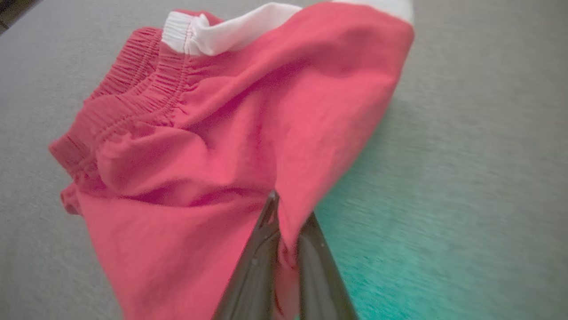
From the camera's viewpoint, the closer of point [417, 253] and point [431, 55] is point [417, 253].
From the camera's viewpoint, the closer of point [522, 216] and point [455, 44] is point [522, 216].
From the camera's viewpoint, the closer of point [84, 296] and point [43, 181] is point [84, 296].
